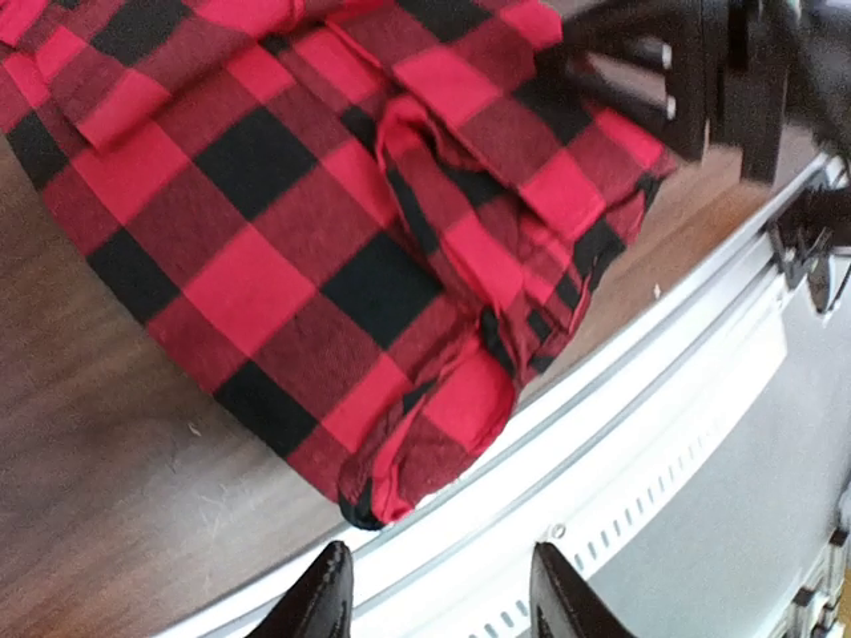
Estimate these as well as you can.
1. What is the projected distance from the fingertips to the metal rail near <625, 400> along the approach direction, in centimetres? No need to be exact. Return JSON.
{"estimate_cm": 14}
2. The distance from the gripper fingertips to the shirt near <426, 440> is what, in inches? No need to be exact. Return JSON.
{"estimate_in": 4}
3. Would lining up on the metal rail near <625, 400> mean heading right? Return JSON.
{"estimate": true}
